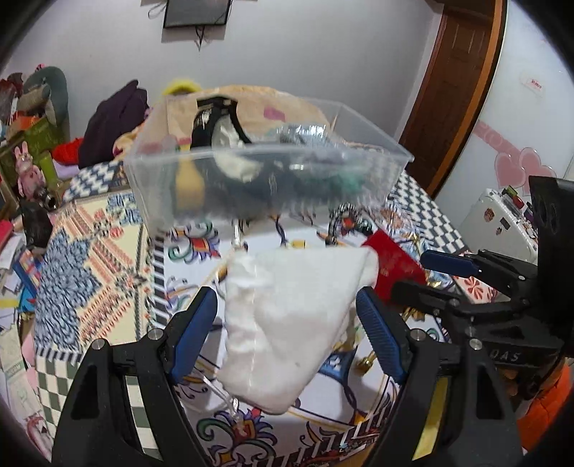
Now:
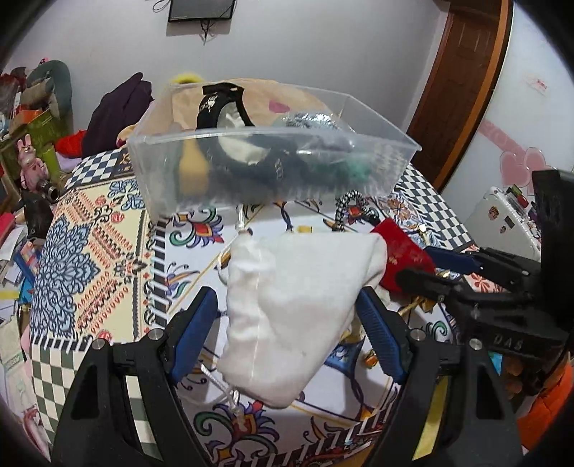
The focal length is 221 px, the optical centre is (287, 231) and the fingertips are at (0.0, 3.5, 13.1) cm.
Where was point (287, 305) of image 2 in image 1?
[281, 319]
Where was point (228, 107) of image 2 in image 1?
[222, 120]
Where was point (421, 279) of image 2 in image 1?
[415, 290]
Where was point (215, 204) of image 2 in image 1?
[211, 218]
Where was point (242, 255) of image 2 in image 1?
[238, 272]
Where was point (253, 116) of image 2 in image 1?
[248, 125]
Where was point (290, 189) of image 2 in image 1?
[284, 202]
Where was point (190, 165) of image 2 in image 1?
[186, 181]
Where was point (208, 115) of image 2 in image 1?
[202, 131]
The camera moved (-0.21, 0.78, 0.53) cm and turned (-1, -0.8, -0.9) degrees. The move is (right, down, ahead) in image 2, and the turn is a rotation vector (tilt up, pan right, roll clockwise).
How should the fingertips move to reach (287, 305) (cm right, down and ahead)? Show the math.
Match in image 1: (281, 319)
Lens distortion: too large to triangulate
Depth by eye ≈ 10.4 cm
Right of the camera = (x - centre x) × depth / focal length = (287 - 287) × 10.4 / 221 = 0.0 cm
Down from the camera = (y - centre y) × depth / focal length = (305 - 231) × 10.4 / 221 = 3.5 cm
From the fingertips = (right, down, depth) - fingertips = (0.0, 3.5, 10.4) - (0.0, 3.5, 13.1) = (0.0, 0.0, -2.7) cm
Would closing now pinch that exact spot? maybe
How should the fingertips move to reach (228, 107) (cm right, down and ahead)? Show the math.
Match in image 1: (222, 120)
Lens distortion: too large to triangulate
Depth by eye ≈ 21.0 cm
Right of the camera ≈ -6.5 cm
Down from the camera ≈ -13.8 cm
From the fingertips = (right, down, depth) - fingertips = (-6.5, -13.8, 21.0) - (0.0, 3.5, 13.1) = (-6.5, -17.3, 7.9) cm
Would closing now pinch that exact spot? no
